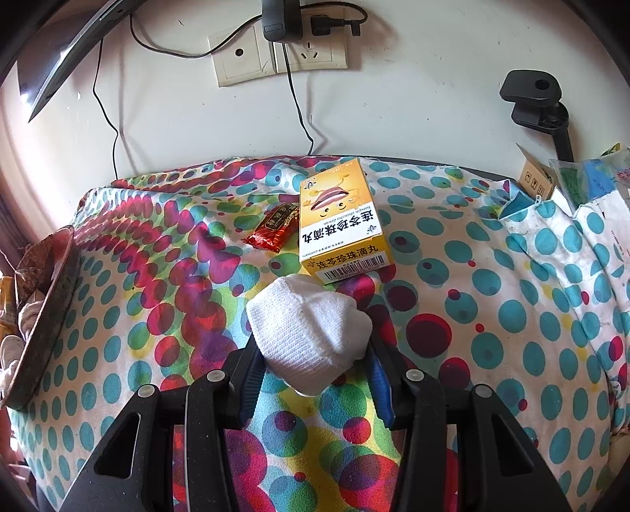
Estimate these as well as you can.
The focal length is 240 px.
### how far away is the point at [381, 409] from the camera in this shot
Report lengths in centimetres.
approx. 7.2 centimetres

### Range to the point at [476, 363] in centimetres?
approx. 10.8 centimetres

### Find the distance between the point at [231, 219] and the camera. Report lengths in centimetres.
approx. 21.5 centimetres

